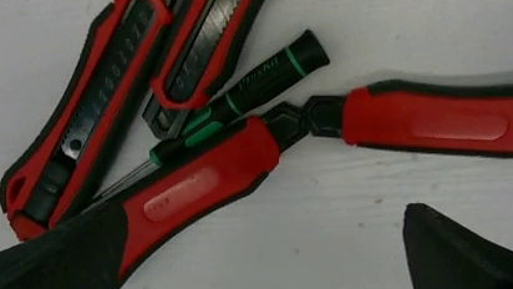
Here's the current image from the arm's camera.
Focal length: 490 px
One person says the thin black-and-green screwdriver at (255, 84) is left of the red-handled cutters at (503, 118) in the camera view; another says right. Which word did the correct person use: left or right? left
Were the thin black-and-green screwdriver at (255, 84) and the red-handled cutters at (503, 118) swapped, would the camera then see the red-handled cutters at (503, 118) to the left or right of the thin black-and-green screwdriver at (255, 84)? left
